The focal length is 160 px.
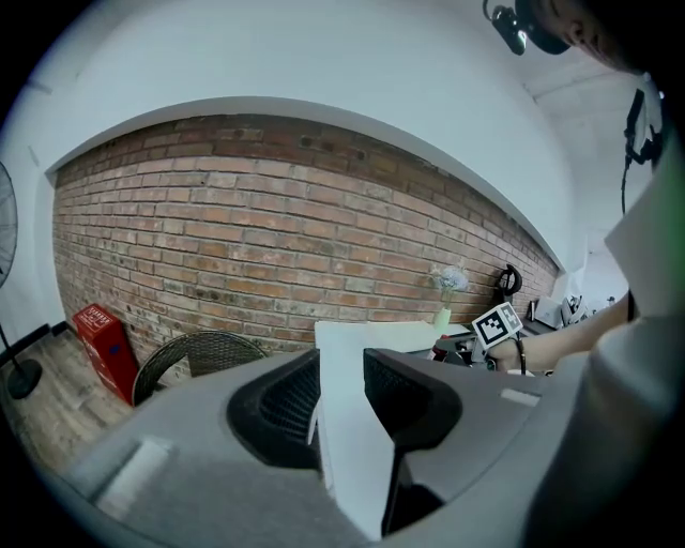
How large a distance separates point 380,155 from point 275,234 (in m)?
0.48

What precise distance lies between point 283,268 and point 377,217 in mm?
382

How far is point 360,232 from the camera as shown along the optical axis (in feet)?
1.86

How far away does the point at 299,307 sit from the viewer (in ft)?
1.92

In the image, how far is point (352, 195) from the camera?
53.2cm

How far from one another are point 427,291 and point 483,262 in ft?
1.38

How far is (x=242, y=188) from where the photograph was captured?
0.46 m

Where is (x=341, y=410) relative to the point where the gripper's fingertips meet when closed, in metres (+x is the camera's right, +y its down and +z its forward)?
(-0.007, 0.228, 0.160)

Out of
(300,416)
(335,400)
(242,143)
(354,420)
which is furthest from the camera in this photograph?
(242,143)

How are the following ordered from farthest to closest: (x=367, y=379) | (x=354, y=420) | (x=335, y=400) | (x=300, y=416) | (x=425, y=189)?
(x=425, y=189), (x=335, y=400), (x=354, y=420), (x=367, y=379), (x=300, y=416)

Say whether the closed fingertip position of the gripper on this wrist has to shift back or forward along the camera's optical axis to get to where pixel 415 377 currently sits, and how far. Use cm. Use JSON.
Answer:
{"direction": "back", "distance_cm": 5.1}

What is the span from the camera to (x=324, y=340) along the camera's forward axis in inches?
19.38

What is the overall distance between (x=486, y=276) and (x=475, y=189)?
1.615 ft

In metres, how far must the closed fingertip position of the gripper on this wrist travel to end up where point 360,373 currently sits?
0.35

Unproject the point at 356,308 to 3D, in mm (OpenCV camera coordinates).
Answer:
(61, 146, 632)

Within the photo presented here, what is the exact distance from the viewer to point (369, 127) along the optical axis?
0.40m

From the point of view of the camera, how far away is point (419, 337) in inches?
18.27

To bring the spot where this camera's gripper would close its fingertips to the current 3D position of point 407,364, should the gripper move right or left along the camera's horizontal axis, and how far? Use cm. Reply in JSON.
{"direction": "right", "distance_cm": 2.5}

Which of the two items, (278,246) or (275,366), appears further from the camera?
(278,246)

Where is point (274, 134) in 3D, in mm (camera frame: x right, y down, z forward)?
(-231, -475, 431)

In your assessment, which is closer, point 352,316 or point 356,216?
point 356,216

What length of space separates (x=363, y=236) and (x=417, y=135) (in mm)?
380

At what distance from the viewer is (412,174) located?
55.1 cm

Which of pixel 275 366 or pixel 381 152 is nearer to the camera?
pixel 275 366

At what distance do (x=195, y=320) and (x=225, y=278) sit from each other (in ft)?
0.83

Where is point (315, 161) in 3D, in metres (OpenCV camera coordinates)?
(-0.090, -0.378, 0.481)

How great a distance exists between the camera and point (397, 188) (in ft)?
1.82
